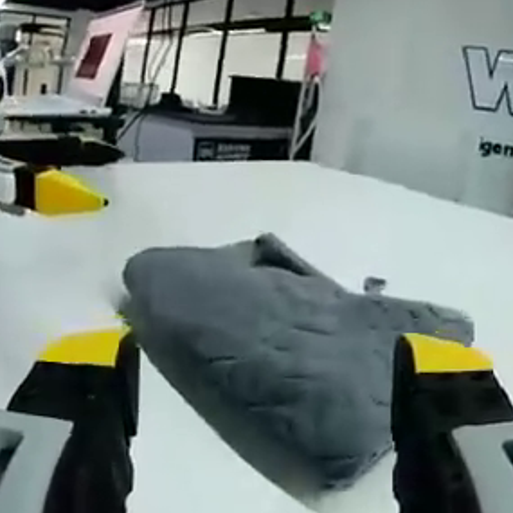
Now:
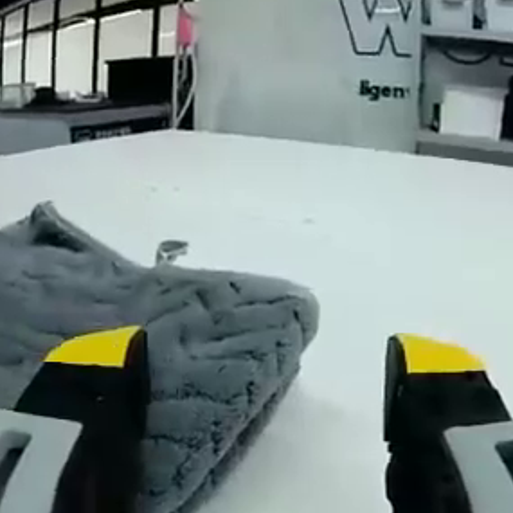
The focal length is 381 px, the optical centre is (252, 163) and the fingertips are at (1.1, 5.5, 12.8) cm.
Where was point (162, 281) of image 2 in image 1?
[382, 305]
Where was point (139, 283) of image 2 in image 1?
[358, 305]
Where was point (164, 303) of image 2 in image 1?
[387, 318]
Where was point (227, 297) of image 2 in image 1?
[430, 318]
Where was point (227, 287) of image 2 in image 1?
[428, 311]
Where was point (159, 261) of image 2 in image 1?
[367, 291]
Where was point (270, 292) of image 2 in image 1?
[454, 316]
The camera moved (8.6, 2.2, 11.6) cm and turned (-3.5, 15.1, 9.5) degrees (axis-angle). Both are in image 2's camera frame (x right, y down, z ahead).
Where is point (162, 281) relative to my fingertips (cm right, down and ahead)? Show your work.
Same point in image 1: (382, 305)
Lens distortion: too large to triangulate
Depth by eye ≈ 18.3 cm
Right of the camera ≈ -4.6 cm
Down from the camera ≈ 6.0 cm
From the fingertips = (right, down, depth) − fingertips = (-4.6, 6.0, 18.3) − (1.1, 5.5, 12.8) = (-5.7, 0.5, 5.5) cm
Would the fingertips close on that exact spot? no
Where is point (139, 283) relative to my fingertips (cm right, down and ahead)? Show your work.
Same point in image 1: (358, 305)
Lens distortion: too large to triangulate
Depth by eye ≈ 19.0 cm
Right of the camera ≈ -6.1 cm
Down from the camera ≈ 6.4 cm
From the fingertips = (right, down, depth) − fingertips = (-6.1, 6.4, 19.0) − (1.1, 5.5, 12.8) = (-7.2, 0.9, 6.2) cm
Would the fingertips close on that exact spot? no
